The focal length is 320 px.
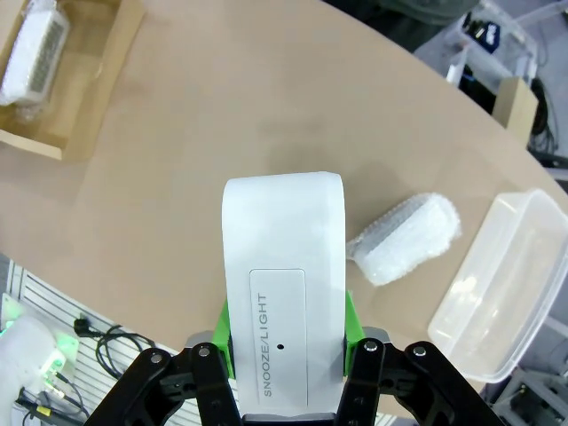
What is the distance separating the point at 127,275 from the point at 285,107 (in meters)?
0.344

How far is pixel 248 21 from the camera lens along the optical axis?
407 millimetres

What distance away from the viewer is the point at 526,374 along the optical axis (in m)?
1.609

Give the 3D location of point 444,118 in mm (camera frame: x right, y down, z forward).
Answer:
(258, -163, 462)

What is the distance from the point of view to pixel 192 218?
45.0 cm

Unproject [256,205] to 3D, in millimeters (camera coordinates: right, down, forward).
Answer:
(-9, -5, 108)

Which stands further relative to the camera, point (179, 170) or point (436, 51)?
point (436, 51)

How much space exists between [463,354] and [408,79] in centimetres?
49.9

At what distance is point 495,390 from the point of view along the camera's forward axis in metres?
1.756

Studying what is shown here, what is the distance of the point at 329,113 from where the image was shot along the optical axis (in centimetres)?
44.3

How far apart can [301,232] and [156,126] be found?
0.389 metres

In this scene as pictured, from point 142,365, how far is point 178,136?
0.385m

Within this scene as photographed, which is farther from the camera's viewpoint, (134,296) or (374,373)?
(134,296)

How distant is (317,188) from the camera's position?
10.7cm

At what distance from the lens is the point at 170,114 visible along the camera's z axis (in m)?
0.420

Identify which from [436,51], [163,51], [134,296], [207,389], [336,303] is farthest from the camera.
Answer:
[436,51]

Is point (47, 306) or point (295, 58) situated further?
point (47, 306)

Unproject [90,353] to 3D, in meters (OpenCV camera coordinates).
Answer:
(-0.446, 0.308, 0.606)

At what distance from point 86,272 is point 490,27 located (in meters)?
2.015

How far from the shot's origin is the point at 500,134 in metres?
0.478

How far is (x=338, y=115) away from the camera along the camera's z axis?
1.462 ft

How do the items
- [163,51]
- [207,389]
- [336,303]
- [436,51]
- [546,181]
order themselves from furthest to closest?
[436,51], [546,181], [163,51], [336,303], [207,389]

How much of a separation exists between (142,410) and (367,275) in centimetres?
37.8
